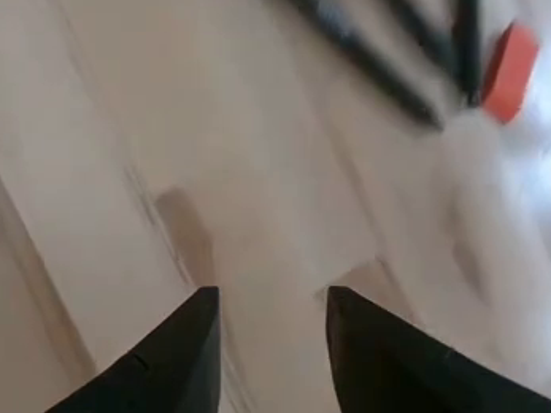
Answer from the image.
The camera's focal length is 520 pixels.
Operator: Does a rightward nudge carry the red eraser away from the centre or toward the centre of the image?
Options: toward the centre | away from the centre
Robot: away from the centre
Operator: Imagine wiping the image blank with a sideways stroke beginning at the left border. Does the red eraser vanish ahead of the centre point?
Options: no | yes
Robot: no
